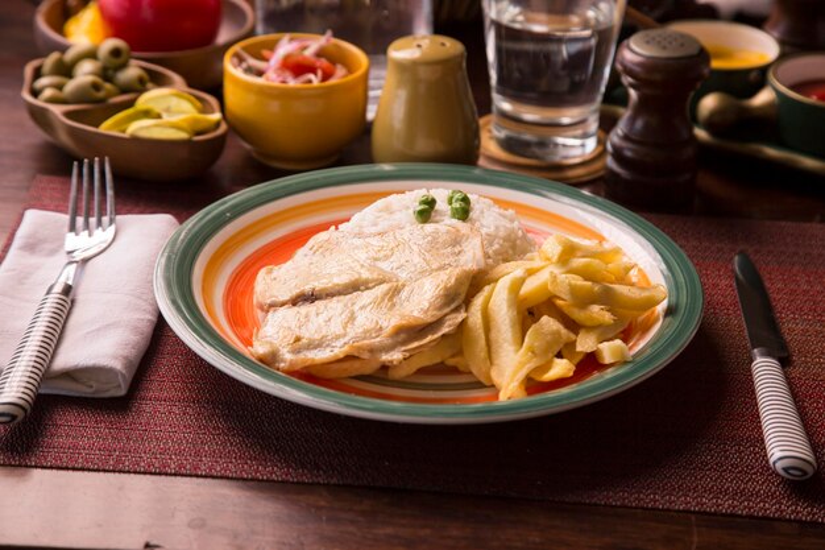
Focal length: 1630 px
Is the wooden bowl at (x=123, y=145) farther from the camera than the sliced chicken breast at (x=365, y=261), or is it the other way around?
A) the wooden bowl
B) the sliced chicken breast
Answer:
A) the wooden bowl
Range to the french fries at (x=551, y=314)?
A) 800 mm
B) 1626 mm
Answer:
A) 800 mm
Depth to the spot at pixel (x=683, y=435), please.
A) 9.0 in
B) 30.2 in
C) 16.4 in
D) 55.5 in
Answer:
B) 30.2 in
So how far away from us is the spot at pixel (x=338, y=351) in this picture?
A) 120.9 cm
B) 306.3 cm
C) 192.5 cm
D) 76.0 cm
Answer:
D) 76.0 cm
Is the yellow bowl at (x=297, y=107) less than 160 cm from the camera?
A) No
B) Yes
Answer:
B) Yes
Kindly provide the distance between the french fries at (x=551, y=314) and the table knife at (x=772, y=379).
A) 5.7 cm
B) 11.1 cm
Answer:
B) 11.1 cm
